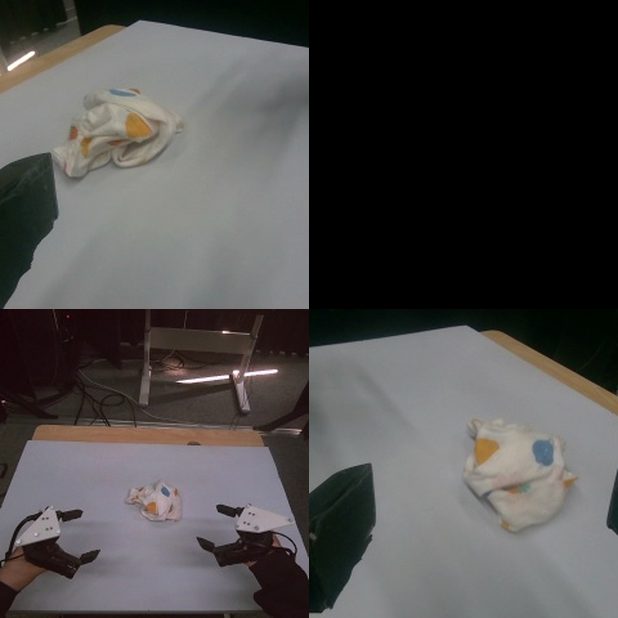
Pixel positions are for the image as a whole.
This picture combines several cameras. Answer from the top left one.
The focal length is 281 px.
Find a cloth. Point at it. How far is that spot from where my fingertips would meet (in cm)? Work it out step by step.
Where the fingertips would meet: pixel (191, 173), depth: about 11.4 cm
Cloth: pixel (115, 132), depth: about 27.6 cm
Forward = object depth - fingertip depth = 27.6 - 11.4 = 16.2 cm
Right of the fingertips: about -6.1 cm
Down from the fingertips: about -3.0 cm
Total distance = sqrt(forward^2 + right^2 + down^2) = sqrt(16.2^2 + (-6.1)^2 + (-3.0)^2) = 17.6 cm
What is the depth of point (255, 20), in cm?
100.2
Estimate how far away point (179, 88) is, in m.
0.42
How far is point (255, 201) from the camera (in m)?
0.26
